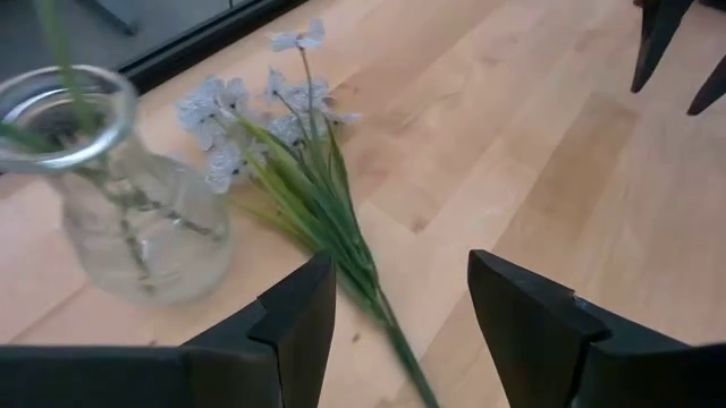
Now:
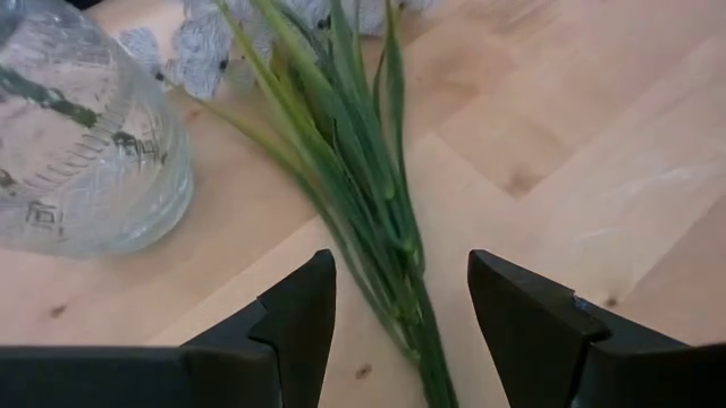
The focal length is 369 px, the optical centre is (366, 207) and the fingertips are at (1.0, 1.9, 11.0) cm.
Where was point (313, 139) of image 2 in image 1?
[303, 213]
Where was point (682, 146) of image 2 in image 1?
[494, 194]
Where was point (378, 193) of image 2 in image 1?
[349, 240]
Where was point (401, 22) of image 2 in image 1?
[337, 132]
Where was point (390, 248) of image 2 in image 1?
[361, 269]
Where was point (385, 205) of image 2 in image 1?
[354, 248]
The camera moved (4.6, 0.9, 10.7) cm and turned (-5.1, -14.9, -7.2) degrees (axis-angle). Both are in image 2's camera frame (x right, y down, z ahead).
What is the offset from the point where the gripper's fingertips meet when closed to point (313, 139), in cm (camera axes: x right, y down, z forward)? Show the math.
Same point in image 1: (303, 213)
Lens distortion: small
Corrected for the turn = (303, 213) rotated by (5.1, 14.9, 7.2) degrees = (401, 178)
Parallax in x = 401 − 313 = 88 px
Pixels from centre = 401 − 366 = 35 px
Depth = (focal length × move right − pixels from centre × move ahead) ÷ parallax = (369 × 4.6 − 35 × 10.7) ÷ 88 = (1697.4 − 374.5) ÷ 88 = 1322.9 ÷ 88 = 15.0 cm
Right of the camera = (x − centre x) × depth ÷ focal length = (313 − 366) × 15.0 ÷ 369 = -2.2 cm
Down from the camera = (y − centre y) × depth ÷ focal length = (139 − 207) × 15.0 ÷ 369 = -2.8 cm
From the fingertips = (right, down, depth) − fingertips = (-2.2, -2.8, 15.0) − (1.0, 1.9, 11.0) = (-3.2, -4.7, 4.0) cm
Is that point where the fingertips would close? no
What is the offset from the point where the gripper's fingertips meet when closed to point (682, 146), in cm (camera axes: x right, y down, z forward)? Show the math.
Same point in image 1: (494, 194)
Lens distortion: small
Corrected for the turn = (494, 194) rotated by (5.1, 14.9, 7.2) degrees = (619, 182)
Parallax in x = 619 − 682 = -63 px
Pixels from centre = 619 − 366 = 253 px
Depth = (focal length × move right − pixels from centre × move ahead) ÷ parallax = (369 × 4.6 − 253 × 10.7) ÷ (-63) = (1697.4 − 2707.1) ÷ (-63) = -1009.7 ÷ (-63) = 16.0 cm
Right of the camera ≈ 13.9 cm
Down from the camera ≈ -2.7 cm
From the fingertips = (right, down, depth) − fingertips = (13.9, -2.7, 16.0) − (1.0, 1.9, 11.0) = (12.9, -4.6, 5.0) cm
Is that point where the fingertips would close? no
